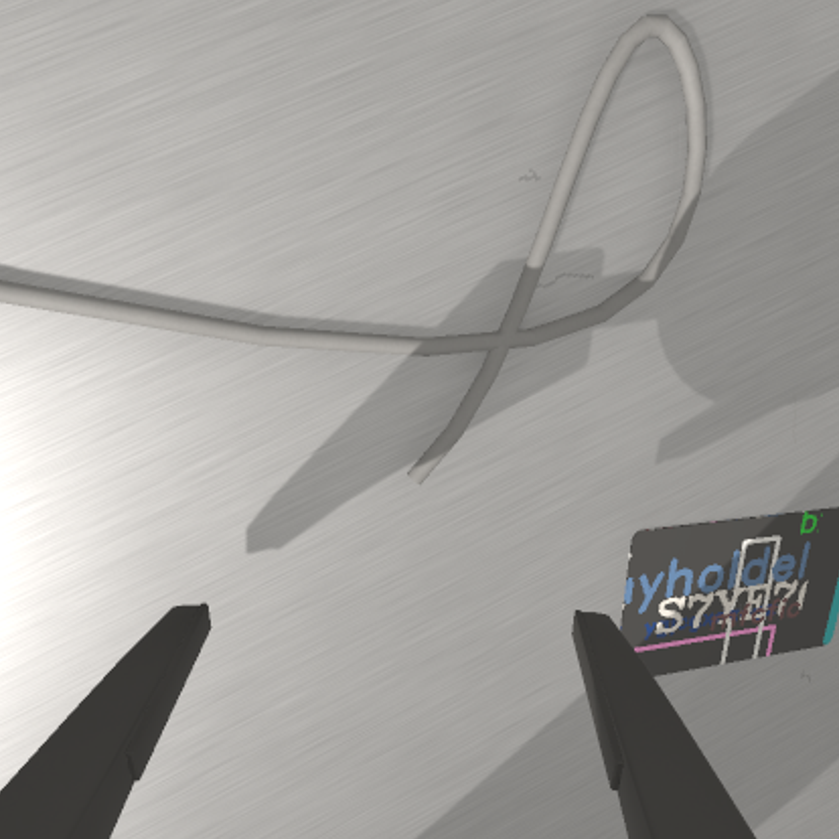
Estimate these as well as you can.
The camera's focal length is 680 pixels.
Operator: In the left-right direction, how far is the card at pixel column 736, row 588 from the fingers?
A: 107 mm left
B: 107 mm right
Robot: B
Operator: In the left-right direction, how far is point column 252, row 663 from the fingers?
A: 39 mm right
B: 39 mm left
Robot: B
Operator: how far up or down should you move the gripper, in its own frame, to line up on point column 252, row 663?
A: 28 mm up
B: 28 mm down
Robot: B
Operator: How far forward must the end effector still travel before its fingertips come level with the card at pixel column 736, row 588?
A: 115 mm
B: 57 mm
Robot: B
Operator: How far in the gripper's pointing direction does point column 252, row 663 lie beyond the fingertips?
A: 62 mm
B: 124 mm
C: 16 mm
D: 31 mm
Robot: C
